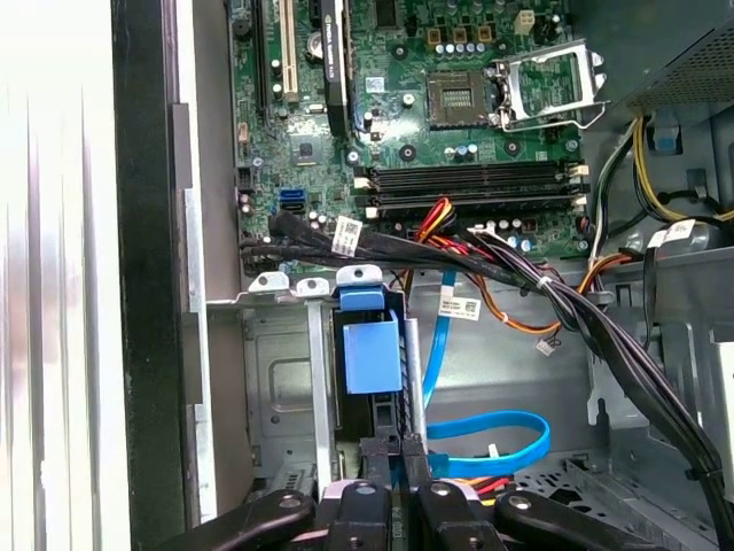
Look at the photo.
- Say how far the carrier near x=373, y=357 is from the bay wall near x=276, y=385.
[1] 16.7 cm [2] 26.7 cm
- 1
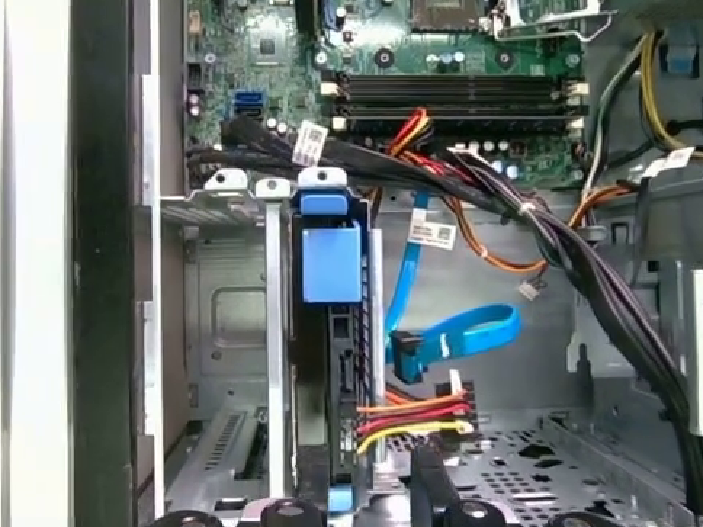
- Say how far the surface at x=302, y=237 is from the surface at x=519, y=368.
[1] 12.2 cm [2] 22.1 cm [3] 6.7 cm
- 2
